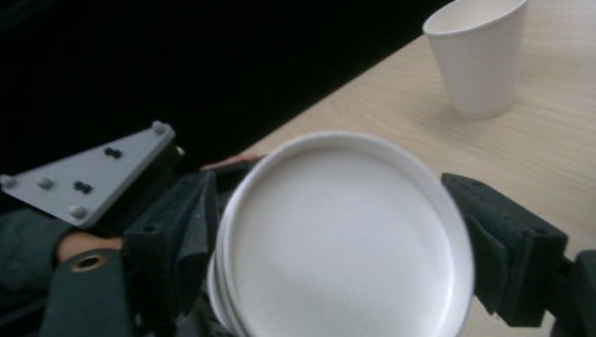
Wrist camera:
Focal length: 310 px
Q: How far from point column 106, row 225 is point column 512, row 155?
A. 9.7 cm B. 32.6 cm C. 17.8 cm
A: B.
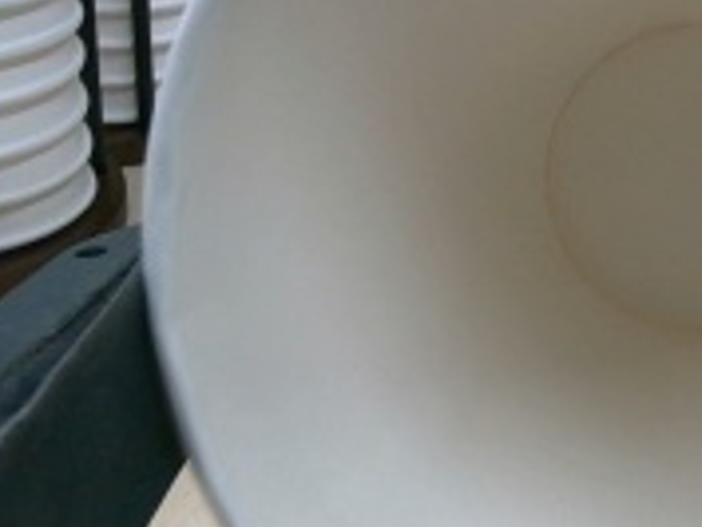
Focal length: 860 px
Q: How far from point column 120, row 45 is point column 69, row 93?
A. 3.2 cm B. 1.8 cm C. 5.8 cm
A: C.
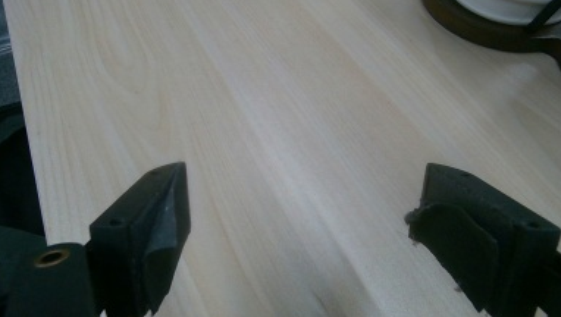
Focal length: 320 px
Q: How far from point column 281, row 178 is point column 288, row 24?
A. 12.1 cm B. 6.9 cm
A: A.
